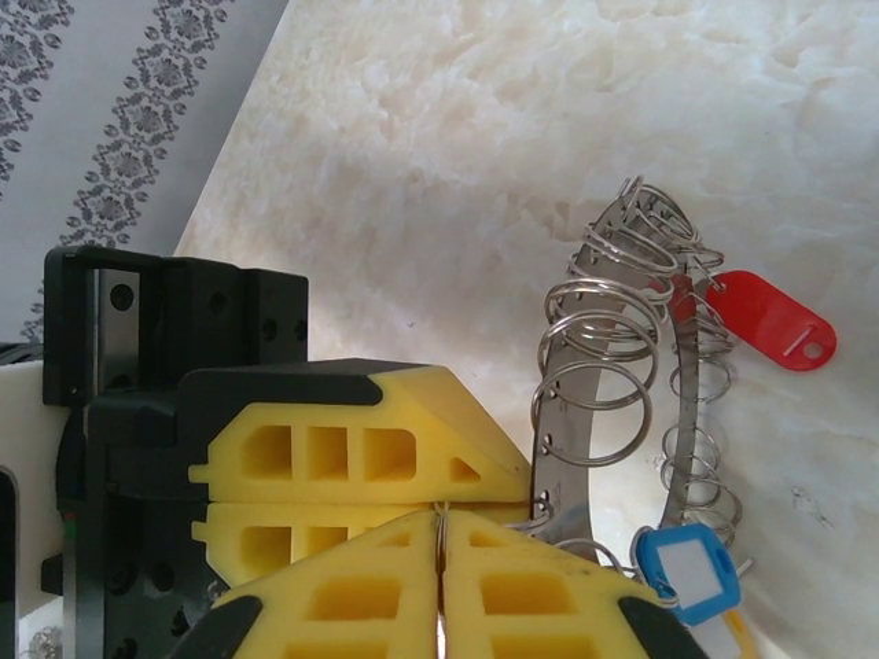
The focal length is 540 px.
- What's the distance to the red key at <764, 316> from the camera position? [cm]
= 20.6
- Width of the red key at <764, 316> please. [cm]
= 2.3
